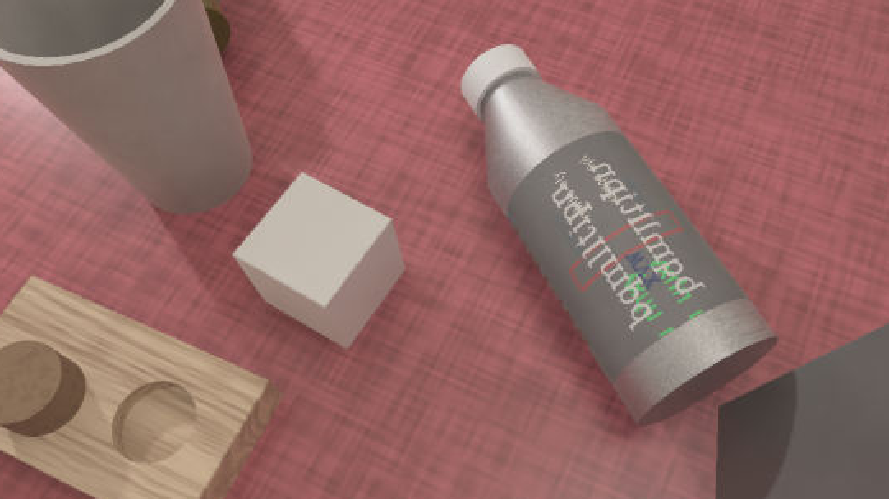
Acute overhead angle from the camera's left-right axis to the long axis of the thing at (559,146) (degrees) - 64°
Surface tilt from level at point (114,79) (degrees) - 84°
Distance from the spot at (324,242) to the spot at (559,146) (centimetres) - 8.7 cm
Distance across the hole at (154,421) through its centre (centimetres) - 2.9 cm
